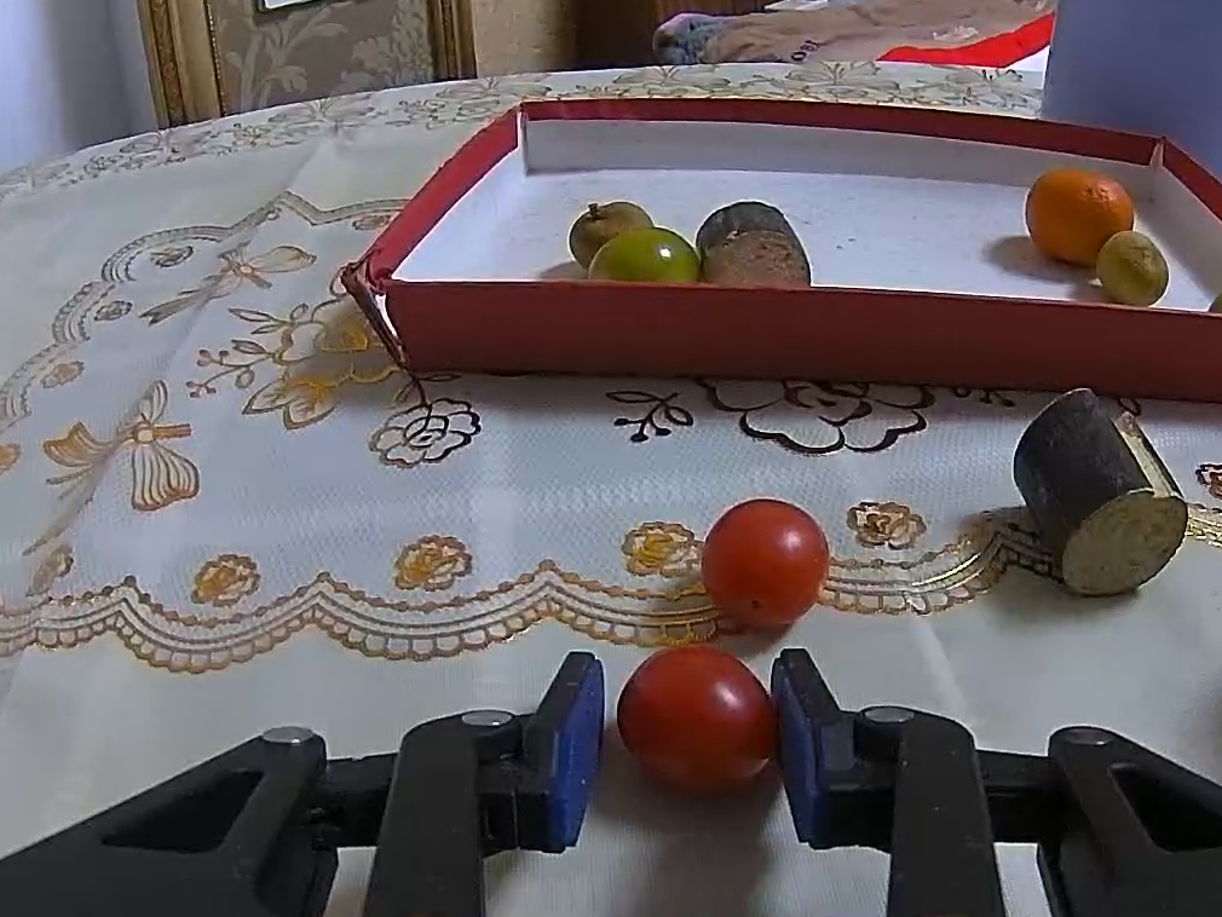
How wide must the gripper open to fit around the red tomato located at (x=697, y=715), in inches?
1.0 inches

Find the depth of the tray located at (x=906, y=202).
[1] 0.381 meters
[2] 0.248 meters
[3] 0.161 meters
1

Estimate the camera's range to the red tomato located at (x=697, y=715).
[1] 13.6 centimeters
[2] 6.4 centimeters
1

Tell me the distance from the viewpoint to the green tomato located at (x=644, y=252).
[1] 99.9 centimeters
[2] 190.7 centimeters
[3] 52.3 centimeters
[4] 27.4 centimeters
4

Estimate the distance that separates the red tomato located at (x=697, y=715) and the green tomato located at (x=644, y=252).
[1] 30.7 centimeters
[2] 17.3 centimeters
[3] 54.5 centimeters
2

